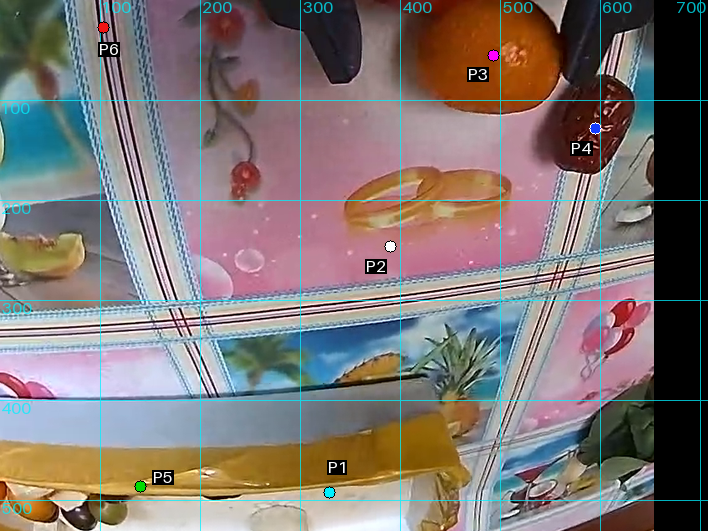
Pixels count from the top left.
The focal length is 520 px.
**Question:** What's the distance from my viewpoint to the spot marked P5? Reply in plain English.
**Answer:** Relative to the camera, the spot marked P5 sits at a depth of 0.174 metres.

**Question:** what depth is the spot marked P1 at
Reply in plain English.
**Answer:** The camera is separated from the spot marked P1 by 0.298 metres.

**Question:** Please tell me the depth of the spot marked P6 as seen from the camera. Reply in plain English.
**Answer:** Measured from the camera, the spot marked P6 is 0.113 metres away.

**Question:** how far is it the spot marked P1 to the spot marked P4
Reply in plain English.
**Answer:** The real-world distance between the spot marked P1 and the spot marked P4 is approximately 0.260 metres.

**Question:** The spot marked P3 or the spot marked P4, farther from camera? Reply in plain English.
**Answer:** Of the spot marked P3 and the spot marked P4, the camera is farther from the spot marked P4.

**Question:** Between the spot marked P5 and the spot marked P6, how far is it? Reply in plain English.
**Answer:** The 3D distance between the spot marked P6 and the spot marked P5 comes to 0.153 metres.

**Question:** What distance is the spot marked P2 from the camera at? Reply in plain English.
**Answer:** The z-distance from the camera to the spot marked P2 is 0.169 metres.

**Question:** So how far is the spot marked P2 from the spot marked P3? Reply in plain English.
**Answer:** As the crow flies, the spot marked P2 to the spot marked P3 is 0.081 metres.

